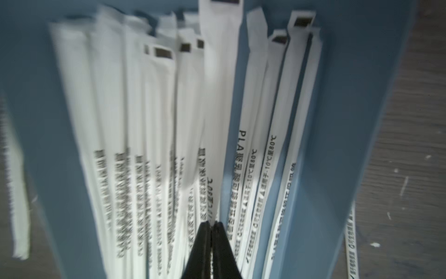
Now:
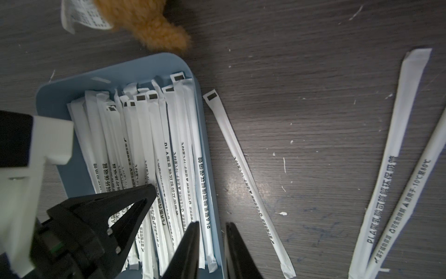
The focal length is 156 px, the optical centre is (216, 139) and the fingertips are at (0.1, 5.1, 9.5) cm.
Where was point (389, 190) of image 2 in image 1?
out of view
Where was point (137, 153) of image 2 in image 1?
[188, 140]
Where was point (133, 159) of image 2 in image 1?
[178, 149]
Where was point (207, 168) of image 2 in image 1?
[297, 179]
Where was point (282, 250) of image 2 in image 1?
out of view
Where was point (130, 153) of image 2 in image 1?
[174, 141]
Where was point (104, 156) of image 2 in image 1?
[121, 139]
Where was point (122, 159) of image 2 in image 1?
[159, 151]
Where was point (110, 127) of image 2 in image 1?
[147, 88]
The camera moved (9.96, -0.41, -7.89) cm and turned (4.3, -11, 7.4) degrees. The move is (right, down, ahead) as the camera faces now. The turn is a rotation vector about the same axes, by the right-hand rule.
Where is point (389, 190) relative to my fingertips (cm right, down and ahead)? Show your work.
Same point in image 1: out of view, so can't triangulate
Depth ≈ 15.2 cm
Right of the camera ≈ 16.9 cm
Down from the camera ≈ 4.6 cm
From the fingertips = (right, down, depth) − fingertips = (16.9, 4.6, 15.2) − (0.1, 5.1, 9.5) = (16.8, -0.5, 5.7) cm
If I closed now, would that point be between the fingertips? no
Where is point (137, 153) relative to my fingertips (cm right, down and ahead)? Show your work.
Same point in image 1: (188, 140)
Lens distortion: small
Without the rotation = (188, 140) rotated by (-4.3, 11, -7.4) degrees = (219, 153)
Parallax in x = 219 − 137 = 82 px
Pixels from centre = 219 − 216 = 3 px
Depth = (focal length × move right − pixels from centre × move ahead) ÷ parallax = (156 × 9.96 − 3 × (-7.89)) ÷ 82 = (1553.76 − (-23.67)) ÷ 82 = 1577.43 ÷ 82 = 19.2 cm
Right of the camera ≈ -9.8 cm
Down from the camera ≈ 1.5 cm
From the fingertips = (right, down, depth) − fingertips = (-9.8, 1.5, 19.2) − (0.1, 5.1, 9.5) = (-9.9, -3.6, 9.7) cm
If I closed now, would that point be between the fingertips? no
